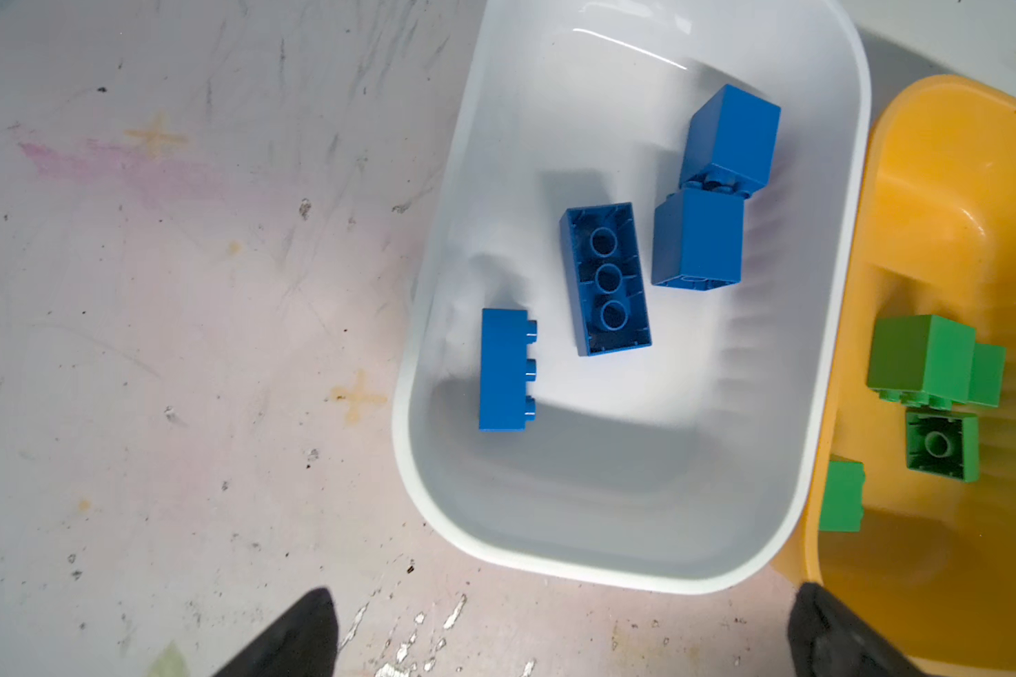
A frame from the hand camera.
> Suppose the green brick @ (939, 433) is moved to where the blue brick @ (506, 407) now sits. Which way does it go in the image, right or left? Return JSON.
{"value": "left"}
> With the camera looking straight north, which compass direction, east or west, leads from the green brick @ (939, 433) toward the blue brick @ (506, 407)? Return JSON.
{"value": "west"}
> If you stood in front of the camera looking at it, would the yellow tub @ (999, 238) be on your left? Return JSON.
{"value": "yes"}
